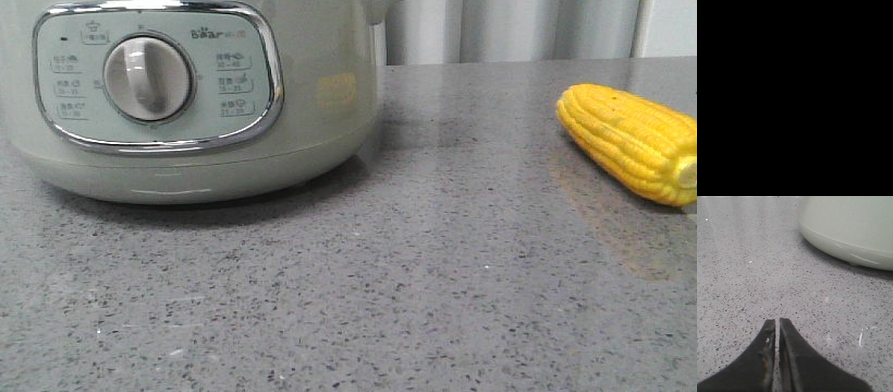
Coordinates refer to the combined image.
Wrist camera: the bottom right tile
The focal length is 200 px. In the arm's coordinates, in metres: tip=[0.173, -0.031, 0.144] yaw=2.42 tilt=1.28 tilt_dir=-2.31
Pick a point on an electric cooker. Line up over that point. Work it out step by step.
Electric cooker: at (858, 232)
Spot straight below the gripper: (771, 379)
Offset right in the image ≈ 0.090 m
Offset up in the image ≈ 0.139 m
Image right, in the arm's axes = (cos(yaw), sin(yaw)) = (cos(2.42), sin(2.42)) = (-0.751, 0.661)
Image up, in the arm's axes = (-sin(yaw), cos(yaw)) = (-0.661, -0.751)
Move = offset right × image right + offset up × image up = 0.090 × (-0.751, 0.661) + 0.139 × (-0.661, -0.751) = (-0.159, -0.045) m
New position = tip + move = (0.173, -0.031) + (-0.159, -0.045) = (0.014, -0.076) m
Distance to move = √((-0.159)² + (-0.045)²) = 0.165 m
Lined up to begin with (within 0.02 m)? 0.165 ≥ 0.02, so no
